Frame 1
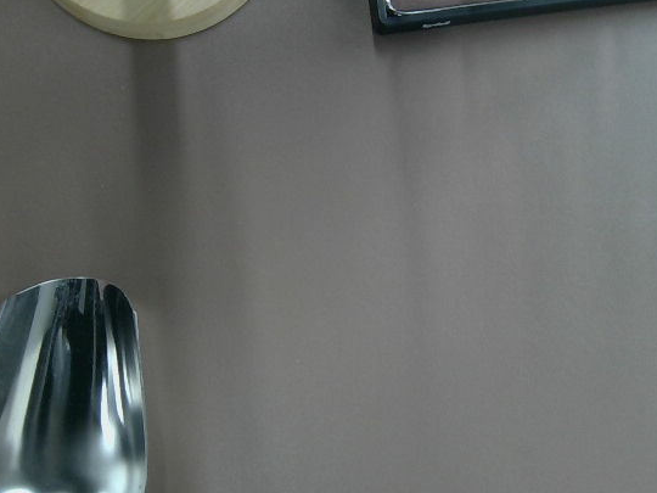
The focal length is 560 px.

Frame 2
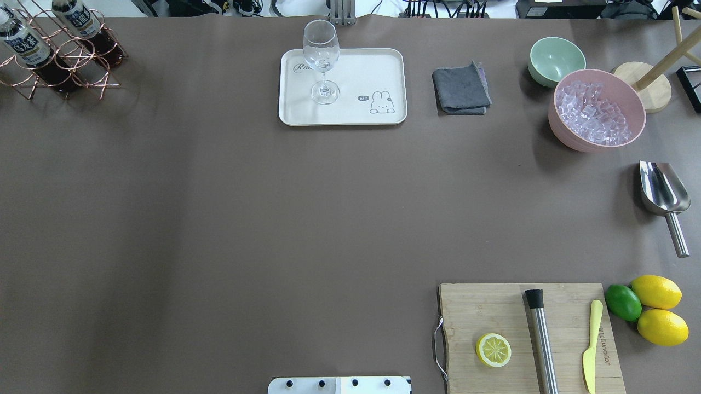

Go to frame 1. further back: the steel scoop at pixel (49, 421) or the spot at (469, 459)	The spot at (469, 459)
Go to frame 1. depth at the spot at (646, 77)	13.2 in
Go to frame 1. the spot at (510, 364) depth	13.1 in
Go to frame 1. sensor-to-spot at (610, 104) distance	13.1 in
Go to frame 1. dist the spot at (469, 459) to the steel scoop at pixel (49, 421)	9.1 in
